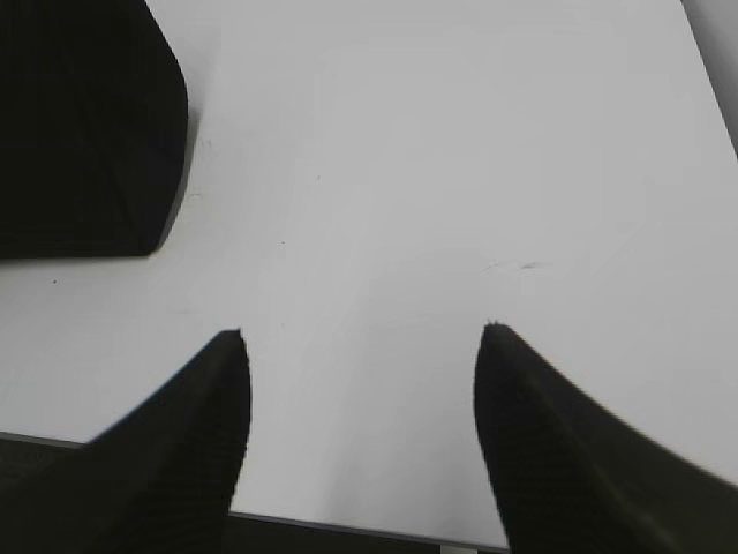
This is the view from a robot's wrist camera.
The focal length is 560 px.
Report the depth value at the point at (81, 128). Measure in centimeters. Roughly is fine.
The point at (81, 128) sits about 32 cm away.
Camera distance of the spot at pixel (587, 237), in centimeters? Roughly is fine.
It's roughly 41 cm from the lens.
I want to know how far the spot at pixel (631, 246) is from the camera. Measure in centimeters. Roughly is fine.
That's 41 cm.
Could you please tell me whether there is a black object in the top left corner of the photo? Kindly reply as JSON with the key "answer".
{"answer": "yes"}
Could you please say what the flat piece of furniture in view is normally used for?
Putting things on
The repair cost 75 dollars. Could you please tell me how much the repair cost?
The repair cost 75 dollars.
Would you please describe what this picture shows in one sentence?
A pale, lightly marked tabletop is seen from above, with a black object at the top left and two dark gripper fingers reaching in from the bottom.
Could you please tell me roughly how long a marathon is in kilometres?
About 42 kilometres
